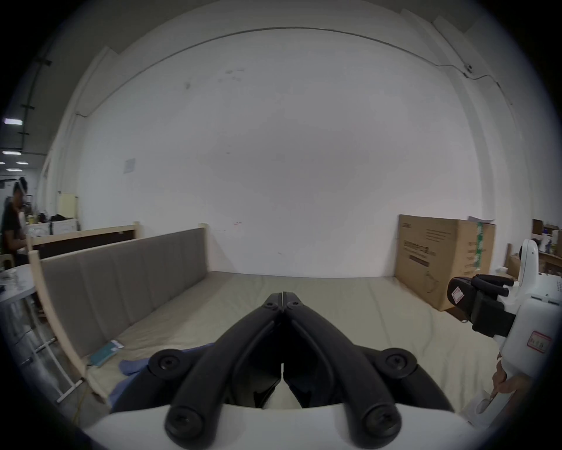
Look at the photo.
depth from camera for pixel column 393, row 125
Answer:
102.8 cm
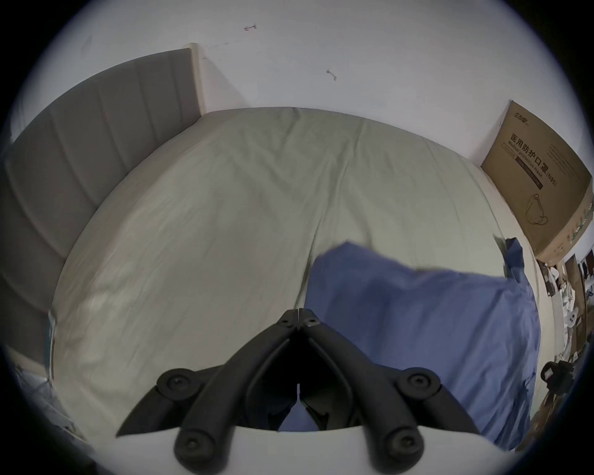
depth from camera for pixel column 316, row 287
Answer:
18.0 cm
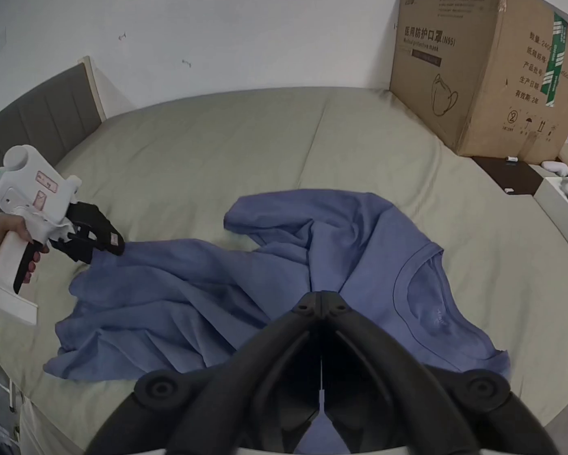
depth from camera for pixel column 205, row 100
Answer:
82.8 cm
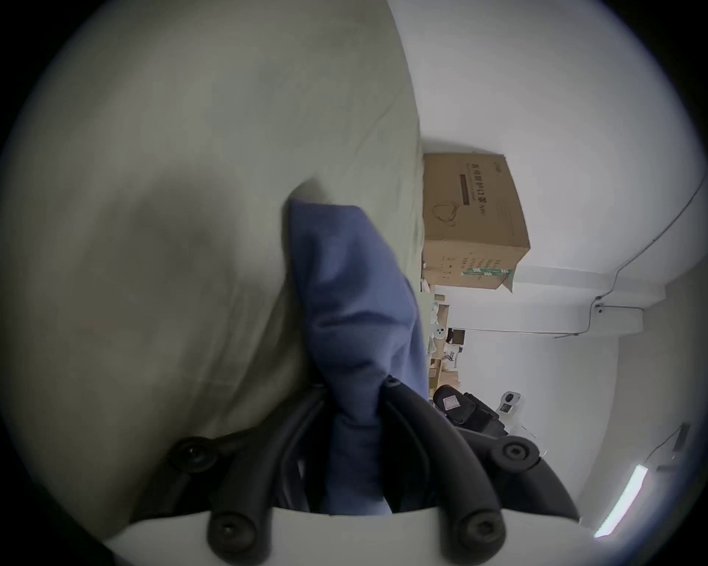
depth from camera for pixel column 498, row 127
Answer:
69.6 cm
